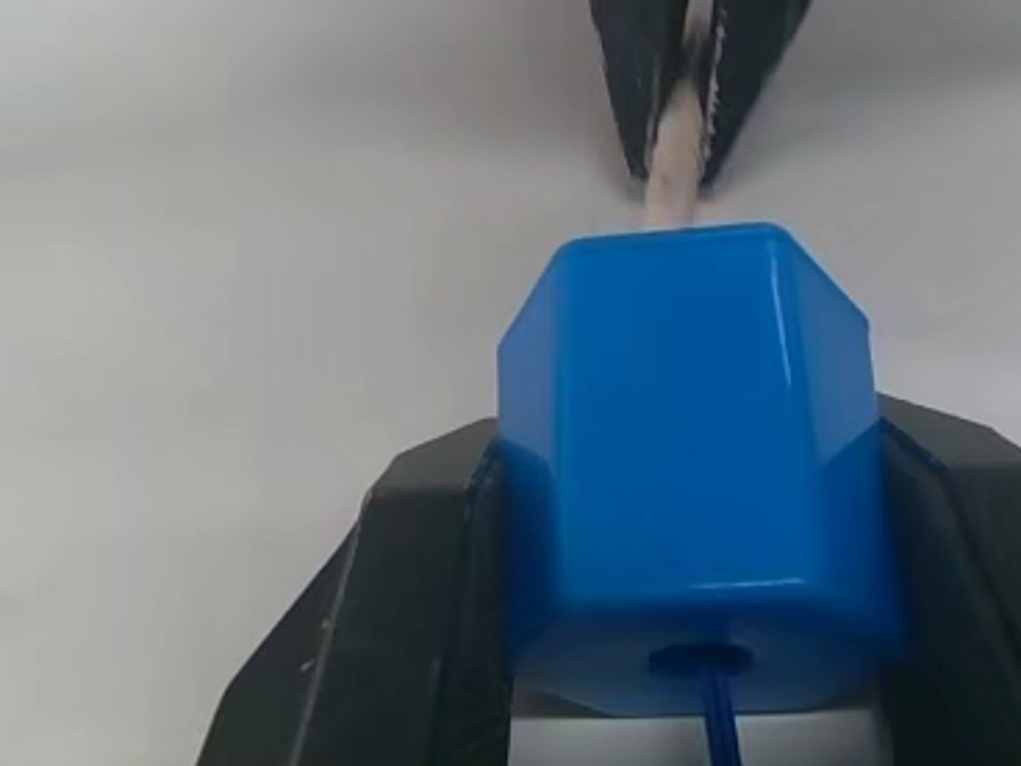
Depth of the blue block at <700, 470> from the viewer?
7.6 centimetres.
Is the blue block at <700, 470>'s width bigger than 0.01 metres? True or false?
True.
